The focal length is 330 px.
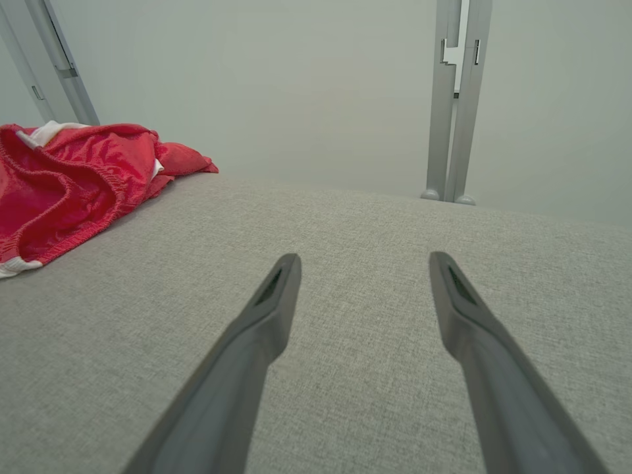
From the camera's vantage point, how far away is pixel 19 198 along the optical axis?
32.6cm

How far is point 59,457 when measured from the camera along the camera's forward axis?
0.513 feet

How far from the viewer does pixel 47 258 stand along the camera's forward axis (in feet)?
0.985

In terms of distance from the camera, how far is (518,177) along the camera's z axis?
1.762 ft

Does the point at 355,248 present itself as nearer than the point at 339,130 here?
Yes

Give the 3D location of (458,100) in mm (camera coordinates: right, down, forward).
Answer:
(242, -233, 526)

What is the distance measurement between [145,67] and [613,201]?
40.64 inches

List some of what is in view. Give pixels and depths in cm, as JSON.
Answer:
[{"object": "garment", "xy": [44, 184], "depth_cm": 33.5}]

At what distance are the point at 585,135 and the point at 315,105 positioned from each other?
481 mm

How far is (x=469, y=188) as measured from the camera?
59.2 cm

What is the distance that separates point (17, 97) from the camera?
0.848 meters

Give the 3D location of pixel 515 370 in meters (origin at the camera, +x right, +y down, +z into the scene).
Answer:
(0.041, 0.028, 0.063)

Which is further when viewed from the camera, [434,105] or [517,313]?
[434,105]

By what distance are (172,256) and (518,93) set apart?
53.5 cm

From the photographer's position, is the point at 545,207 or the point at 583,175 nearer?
the point at 583,175

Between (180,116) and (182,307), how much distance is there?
763 millimetres

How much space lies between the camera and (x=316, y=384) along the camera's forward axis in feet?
0.541

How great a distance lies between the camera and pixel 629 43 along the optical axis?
14.85 inches
